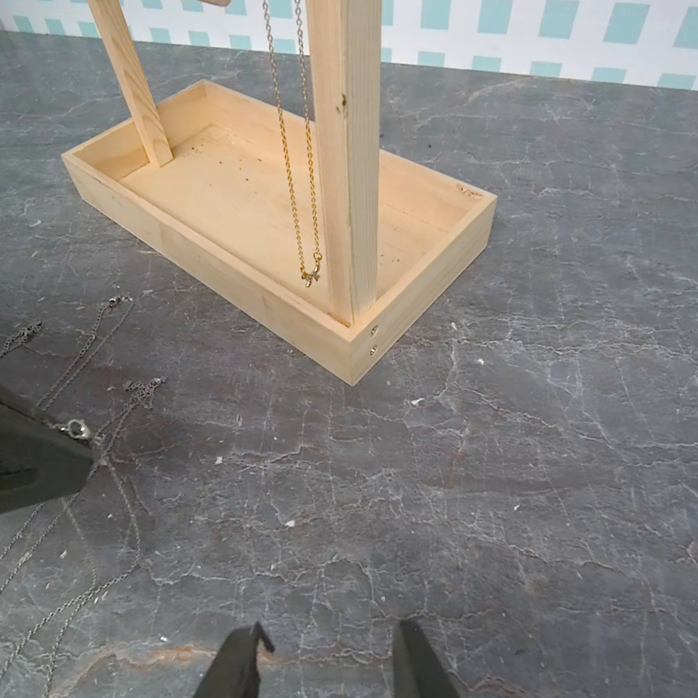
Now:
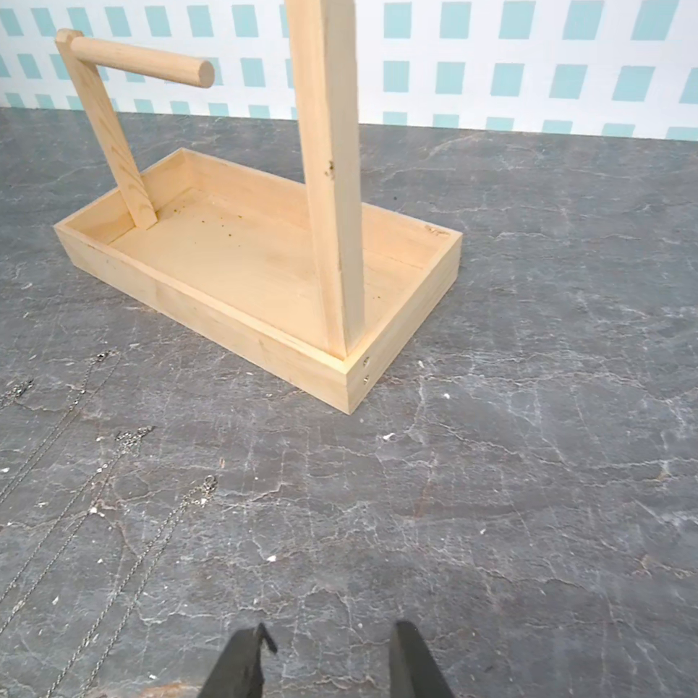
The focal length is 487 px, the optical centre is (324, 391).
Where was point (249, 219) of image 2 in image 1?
[271, 162]
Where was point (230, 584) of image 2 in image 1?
[246, 547]
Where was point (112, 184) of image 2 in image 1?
[126, 114]
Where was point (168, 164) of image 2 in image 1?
[186, 97]
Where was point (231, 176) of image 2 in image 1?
[254, 114]
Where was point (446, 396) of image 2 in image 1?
[480, 362]
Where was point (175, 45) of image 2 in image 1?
out of view
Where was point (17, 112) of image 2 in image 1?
[26, 37]
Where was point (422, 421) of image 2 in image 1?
[453, 387]
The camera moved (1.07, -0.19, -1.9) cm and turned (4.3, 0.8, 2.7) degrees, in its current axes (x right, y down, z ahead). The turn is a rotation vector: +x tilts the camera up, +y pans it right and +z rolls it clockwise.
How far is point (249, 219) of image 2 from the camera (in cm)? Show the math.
In image 1: (271, 162)
Lens distortion: small, but non-square pixels can throw off triangulation
Depth ≈ 46.3 cm
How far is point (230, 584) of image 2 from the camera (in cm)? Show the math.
In image 1: (246, 547)
Lens distortion: small, but non-square pixels can throw off triangulation
Depth ≈ 24.8 cm
